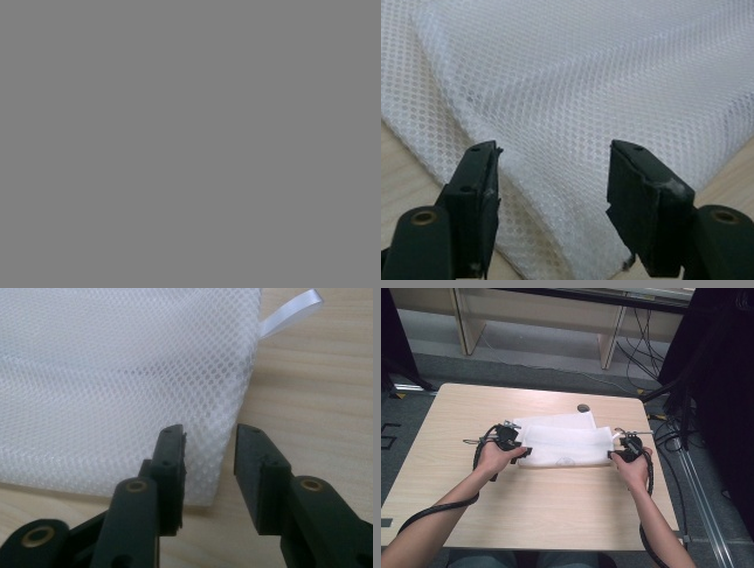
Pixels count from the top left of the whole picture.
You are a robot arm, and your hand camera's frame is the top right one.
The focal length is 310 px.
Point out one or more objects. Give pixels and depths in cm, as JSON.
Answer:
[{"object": "bag", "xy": [626, 64], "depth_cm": 19.9}]

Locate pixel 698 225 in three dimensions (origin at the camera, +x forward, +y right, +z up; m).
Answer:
(0.071, 0.029, -0.019)

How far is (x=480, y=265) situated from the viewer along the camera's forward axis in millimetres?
72

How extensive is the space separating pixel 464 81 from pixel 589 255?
0.105 m

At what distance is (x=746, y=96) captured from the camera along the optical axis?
20.8cm

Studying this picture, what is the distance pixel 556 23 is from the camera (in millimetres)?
194

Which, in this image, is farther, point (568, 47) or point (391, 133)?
point (568, 47)

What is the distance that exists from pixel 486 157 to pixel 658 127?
12.2cm

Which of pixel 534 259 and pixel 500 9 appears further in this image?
pixel 500 9

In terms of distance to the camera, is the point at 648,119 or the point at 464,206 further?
the point at 648,119

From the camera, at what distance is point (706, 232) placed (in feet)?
0.221

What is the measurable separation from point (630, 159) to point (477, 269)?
0.167 ft

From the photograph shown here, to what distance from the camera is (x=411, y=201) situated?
0.130m

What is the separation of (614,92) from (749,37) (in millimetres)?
126

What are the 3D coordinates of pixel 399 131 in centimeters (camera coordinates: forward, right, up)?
(14.1, -8.2, 0.5)

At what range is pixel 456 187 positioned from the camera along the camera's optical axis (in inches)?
2.79

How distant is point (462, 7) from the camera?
178 millimetres

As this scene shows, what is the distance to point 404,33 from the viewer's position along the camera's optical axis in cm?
16.4
